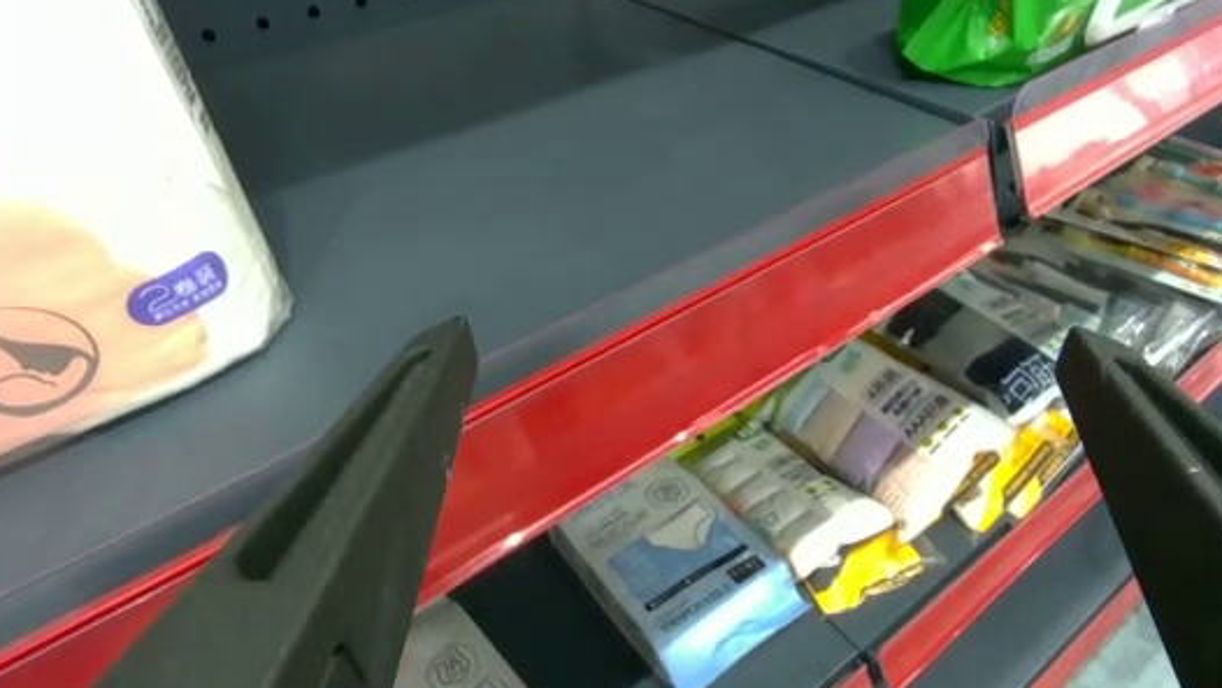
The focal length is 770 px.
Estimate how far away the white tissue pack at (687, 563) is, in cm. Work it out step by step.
True size ≈ 12.5 cm
Edges: (613, 620), (740, 523)
Size in pixels = √((740 - 613)² + (620 - 523)²) = 160 px
Distance from the camera = focal length · true size / size in pixels = 770 · 12.5 / 160 = 60.2 cm
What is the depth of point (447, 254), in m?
0.249
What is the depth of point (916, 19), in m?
0.327
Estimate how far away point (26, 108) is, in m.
0.163
